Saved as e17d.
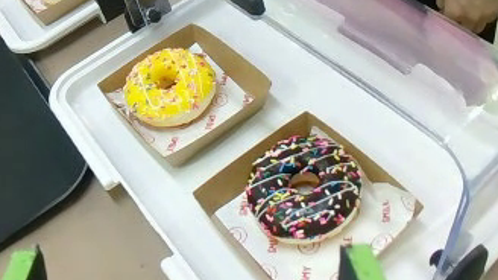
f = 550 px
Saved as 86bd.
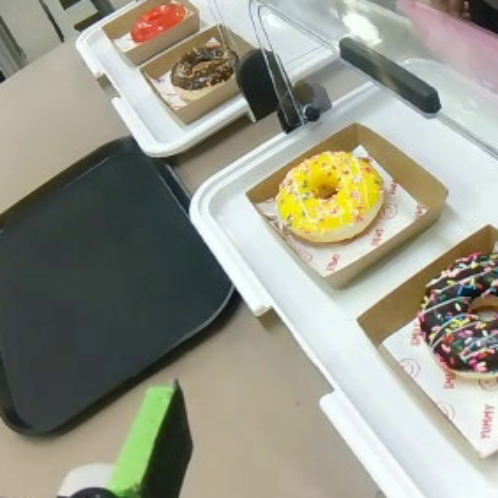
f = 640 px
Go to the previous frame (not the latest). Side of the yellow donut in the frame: left.
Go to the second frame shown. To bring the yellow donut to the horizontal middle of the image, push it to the left.
